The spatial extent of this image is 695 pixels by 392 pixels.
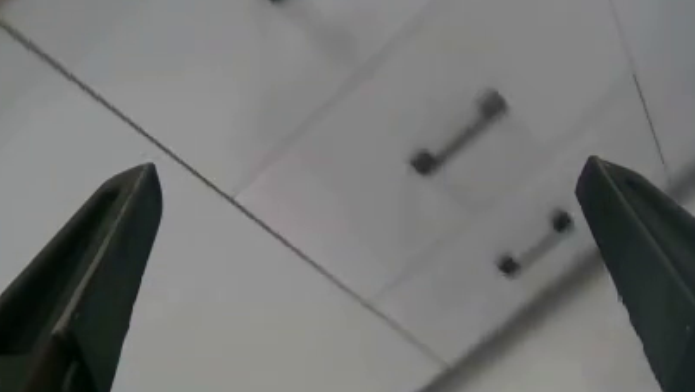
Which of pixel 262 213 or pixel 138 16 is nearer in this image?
pixel 138 16

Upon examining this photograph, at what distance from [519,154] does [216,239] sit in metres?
0.321

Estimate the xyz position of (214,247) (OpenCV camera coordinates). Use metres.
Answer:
(-0.121, 0.046, 0.497)

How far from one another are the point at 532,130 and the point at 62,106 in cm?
43.2

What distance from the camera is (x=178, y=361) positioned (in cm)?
54.8

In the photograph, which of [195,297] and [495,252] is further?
[495,252]

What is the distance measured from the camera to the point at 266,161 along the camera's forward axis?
472mm

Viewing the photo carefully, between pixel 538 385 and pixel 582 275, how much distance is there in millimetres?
175

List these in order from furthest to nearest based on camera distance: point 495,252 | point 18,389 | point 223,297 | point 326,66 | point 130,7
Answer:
point 495,252
point 223,297
point 326,66
point 130,7
point 18,389

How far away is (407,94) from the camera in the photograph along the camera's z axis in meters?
0.493

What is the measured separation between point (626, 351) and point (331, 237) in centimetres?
46.1

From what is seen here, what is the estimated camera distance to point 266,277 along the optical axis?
1.761 feet

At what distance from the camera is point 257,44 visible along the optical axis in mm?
419

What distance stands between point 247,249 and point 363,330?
0.194 m

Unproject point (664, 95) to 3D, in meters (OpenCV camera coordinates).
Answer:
(0.358, -0.113, 0.644)

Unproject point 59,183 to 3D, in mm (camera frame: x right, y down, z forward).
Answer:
(-219, -9, 415)

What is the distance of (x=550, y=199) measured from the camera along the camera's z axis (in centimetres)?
64.9

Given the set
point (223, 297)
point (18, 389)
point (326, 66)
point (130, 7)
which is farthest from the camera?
point (223, 297)

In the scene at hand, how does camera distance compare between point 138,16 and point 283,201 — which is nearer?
point 138,16

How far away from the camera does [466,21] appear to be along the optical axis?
48.0cm

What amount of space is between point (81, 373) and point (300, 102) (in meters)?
0.388

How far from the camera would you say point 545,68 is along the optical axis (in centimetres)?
54.4

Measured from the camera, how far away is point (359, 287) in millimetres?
597
